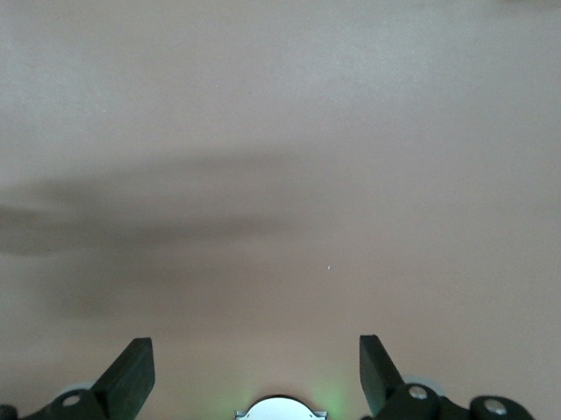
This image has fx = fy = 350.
Depth estimate for pixel (x=467, y=246), please. Answer: 57.8 cm.
Depth estimate for pixel (x=19, y=163), please. Answer: 58.0 cm.
Depth estimate for pixel (x=92, y=397), please. Answer: 10.7 cm.
Depth estimate for pixel (x=420, y=149), please. Answer: 53.8 cm.
Depth estimate for pixel (x=418, y=212), please. Answer: 56.7 cm.
Depth estimate for pixel (x=437, y=399), please. Answer: 10.1 cm.
Pixel (x=538, y=307) from pixel (x=420, y=149), distance? Answer: 35.9 cm.
